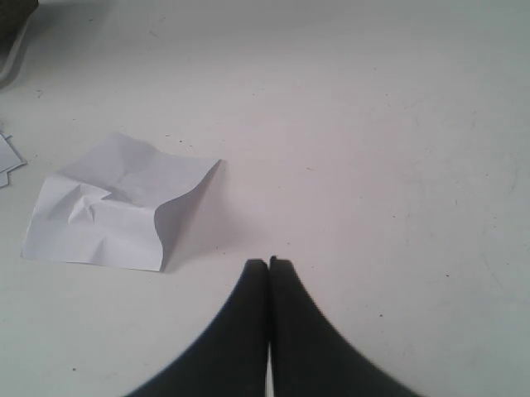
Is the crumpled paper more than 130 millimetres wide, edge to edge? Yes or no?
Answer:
No
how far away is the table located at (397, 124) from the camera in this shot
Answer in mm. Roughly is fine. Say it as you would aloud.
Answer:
Three hundred eighty-one millimetres
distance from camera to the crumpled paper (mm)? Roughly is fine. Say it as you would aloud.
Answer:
Two hundred eighty-two millimetres
